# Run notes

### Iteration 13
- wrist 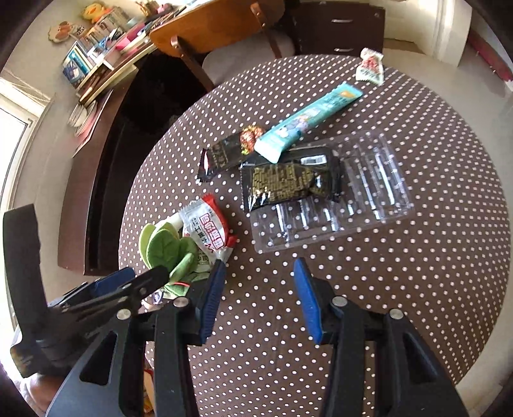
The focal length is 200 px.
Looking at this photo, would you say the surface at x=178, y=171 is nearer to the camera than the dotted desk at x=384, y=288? No

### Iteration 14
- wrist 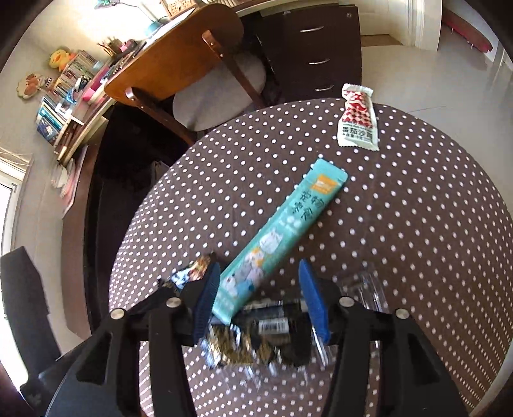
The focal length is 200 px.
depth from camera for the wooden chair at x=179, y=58 ~354mm
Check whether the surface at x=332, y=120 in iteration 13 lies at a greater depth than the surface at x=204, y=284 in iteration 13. Yes
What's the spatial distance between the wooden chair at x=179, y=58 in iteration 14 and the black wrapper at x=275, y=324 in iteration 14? ~566mm
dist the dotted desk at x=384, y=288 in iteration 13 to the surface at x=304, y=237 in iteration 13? ~92mm
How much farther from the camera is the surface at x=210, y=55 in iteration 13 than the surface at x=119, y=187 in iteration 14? 128mm
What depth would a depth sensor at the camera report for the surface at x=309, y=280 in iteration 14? ~95mm
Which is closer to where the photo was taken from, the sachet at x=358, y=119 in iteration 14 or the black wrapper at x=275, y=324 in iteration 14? The black wrapper
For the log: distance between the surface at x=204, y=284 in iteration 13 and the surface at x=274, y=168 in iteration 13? ~121mm
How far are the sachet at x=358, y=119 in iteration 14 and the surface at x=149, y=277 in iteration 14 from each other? ~279mm
